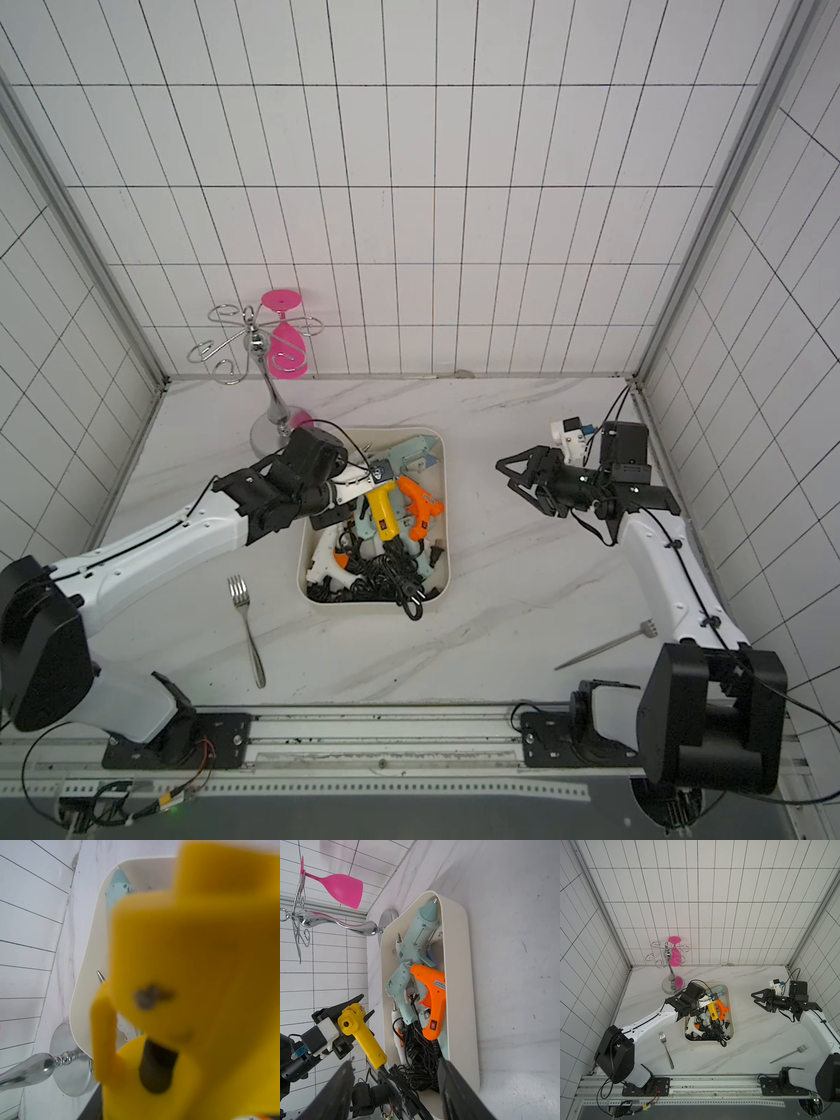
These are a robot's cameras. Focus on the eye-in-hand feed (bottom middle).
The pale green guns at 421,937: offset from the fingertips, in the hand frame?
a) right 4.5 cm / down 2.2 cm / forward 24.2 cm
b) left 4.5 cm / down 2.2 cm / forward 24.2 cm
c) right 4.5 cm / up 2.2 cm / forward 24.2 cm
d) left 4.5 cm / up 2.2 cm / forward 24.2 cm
c) right 4.5 cm / up 2.2 cm / forward 24.2 cm
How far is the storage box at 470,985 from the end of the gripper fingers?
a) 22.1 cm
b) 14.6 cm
a) 22.1 cm
